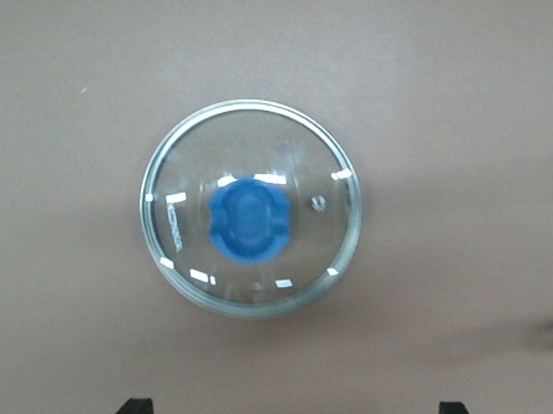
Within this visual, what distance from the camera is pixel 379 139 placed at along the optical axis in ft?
1.256

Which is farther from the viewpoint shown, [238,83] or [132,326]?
[132,326]

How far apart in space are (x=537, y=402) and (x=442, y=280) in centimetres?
15.3

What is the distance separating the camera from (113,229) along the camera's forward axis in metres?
0.393

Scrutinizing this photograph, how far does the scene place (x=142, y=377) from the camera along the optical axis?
1.341ft

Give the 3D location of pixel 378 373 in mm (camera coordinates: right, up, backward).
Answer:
(88, -146, -408)

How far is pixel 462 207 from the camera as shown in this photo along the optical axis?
390 mm

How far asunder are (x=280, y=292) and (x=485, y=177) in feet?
0.639

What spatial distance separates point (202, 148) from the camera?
383 millimetres

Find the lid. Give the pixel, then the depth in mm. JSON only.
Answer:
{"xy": [250, 220], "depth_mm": 343}

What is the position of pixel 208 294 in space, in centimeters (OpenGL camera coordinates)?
(-5.4, -7.1, -39.8)

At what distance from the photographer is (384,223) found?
39.1 centimetres

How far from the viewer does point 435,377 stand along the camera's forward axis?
409 mm

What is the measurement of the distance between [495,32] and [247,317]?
305mm

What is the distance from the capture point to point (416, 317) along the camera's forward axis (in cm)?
40.2

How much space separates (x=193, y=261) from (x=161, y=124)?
4.30 inches

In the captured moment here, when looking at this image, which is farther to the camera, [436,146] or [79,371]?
[79,371]
